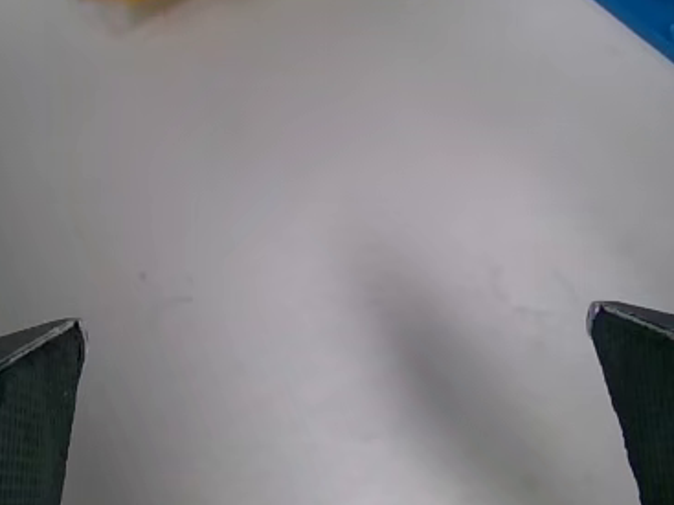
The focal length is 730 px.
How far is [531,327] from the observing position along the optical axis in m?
0.19

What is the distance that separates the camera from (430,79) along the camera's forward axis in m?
0.23

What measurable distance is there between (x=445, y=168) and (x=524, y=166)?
22 millimetres

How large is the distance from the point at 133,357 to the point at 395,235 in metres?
0.08

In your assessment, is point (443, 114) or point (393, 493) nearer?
point (393, 493)

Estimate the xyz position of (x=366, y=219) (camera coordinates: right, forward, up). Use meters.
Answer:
(0.008, 0.209, 0.009)

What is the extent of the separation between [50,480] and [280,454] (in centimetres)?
10.5

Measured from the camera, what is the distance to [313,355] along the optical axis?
192 mm

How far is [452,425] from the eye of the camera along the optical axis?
179 mm

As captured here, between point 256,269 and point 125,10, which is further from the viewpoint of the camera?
point 125,10

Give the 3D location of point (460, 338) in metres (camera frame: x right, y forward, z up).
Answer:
(0.031, 0.190, -0.022)

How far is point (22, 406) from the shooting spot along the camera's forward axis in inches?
2.90

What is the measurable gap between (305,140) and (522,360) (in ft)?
0.30

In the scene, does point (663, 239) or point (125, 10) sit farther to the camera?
point (125, 10)

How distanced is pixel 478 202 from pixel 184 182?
87mm

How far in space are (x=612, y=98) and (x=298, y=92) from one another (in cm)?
9.3

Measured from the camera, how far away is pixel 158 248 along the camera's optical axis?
21.1 cm

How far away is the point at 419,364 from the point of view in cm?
18.8

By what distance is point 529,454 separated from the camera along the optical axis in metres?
0.17

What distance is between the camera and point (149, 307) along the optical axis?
0.20 meters

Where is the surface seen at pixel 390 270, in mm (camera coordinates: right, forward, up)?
(14, 201, -5)
